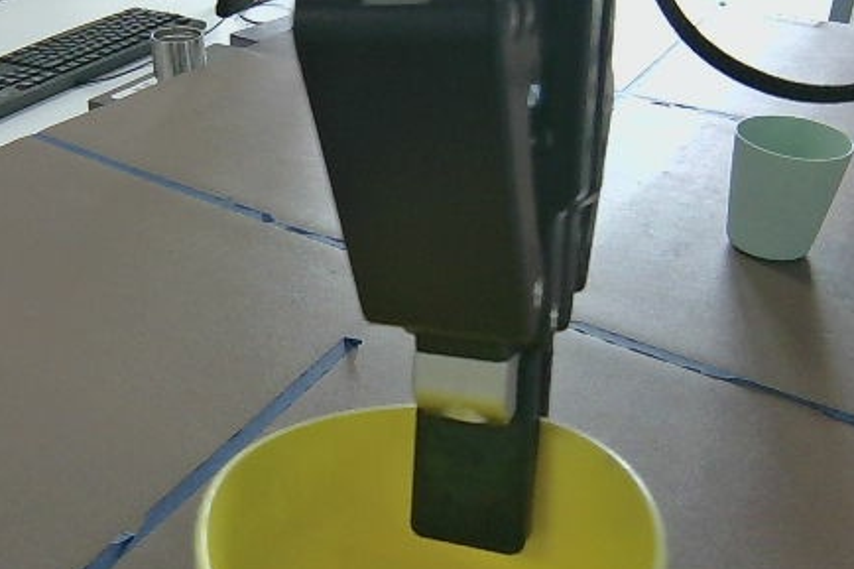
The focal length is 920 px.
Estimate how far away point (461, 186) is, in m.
0.152
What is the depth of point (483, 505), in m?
0.173
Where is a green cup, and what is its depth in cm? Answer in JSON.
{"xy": [792, 160], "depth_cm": 58.7}
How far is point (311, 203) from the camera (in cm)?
70.1
